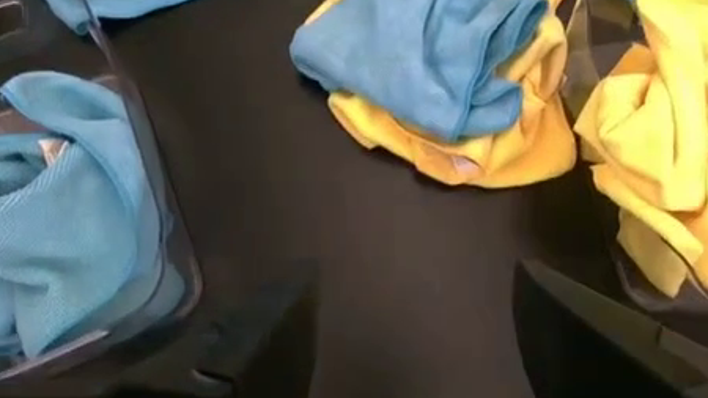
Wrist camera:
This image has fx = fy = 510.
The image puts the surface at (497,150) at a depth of 38.7 cm.
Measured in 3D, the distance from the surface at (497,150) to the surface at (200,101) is 25.8 cm.
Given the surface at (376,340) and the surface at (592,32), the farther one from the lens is the surface at (592,32).
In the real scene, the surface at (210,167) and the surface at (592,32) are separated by 35.9 cm, point to point.
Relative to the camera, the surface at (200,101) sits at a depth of 45.3 cm.
